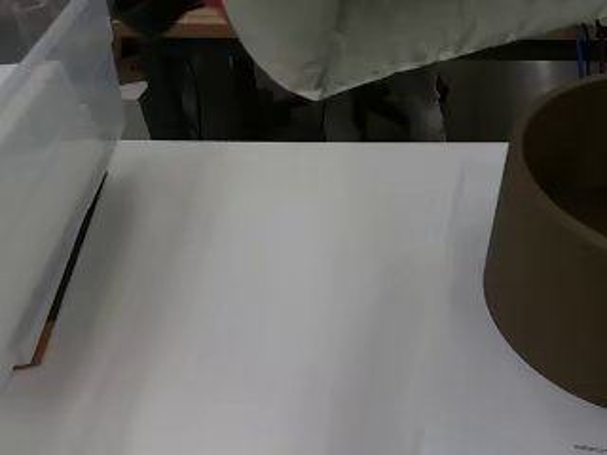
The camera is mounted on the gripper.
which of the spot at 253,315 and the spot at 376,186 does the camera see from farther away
The spot at 376,186
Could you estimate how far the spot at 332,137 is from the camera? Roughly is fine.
173 centimeters
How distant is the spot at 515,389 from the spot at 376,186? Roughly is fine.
25 centimeters
